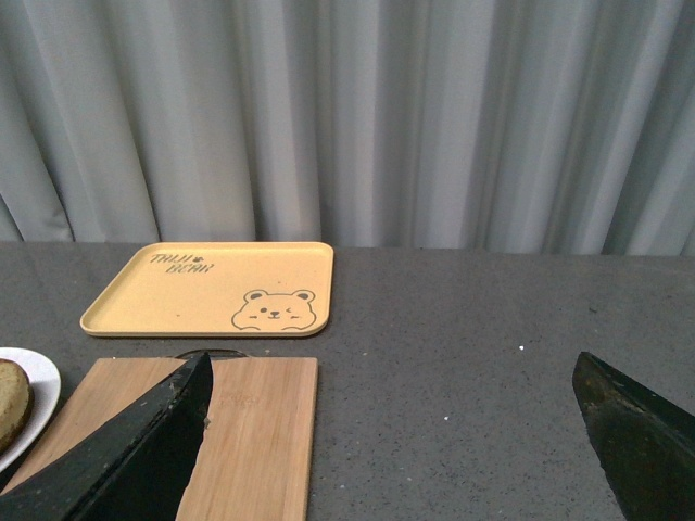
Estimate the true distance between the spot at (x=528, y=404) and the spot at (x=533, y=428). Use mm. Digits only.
29
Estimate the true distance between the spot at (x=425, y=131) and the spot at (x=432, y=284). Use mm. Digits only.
236
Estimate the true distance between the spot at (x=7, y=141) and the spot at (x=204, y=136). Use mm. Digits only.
299
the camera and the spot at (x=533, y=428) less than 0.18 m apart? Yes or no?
no
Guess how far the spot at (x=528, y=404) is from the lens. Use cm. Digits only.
42.8
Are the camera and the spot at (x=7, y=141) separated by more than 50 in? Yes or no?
no
